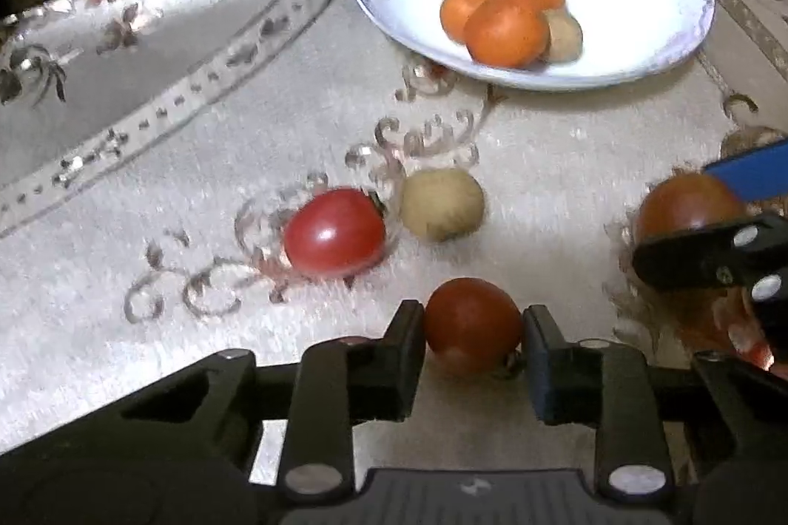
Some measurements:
Does the bright red tomato at pixel column 335, row 236 measure less than 6 cm from side to side?
Answer:
yes
From where this photo was taken, how far away is the bright red tomato at pixel column 335, row 236 in cm? Roughly is fine. Leave out the unit.
Answer:
17
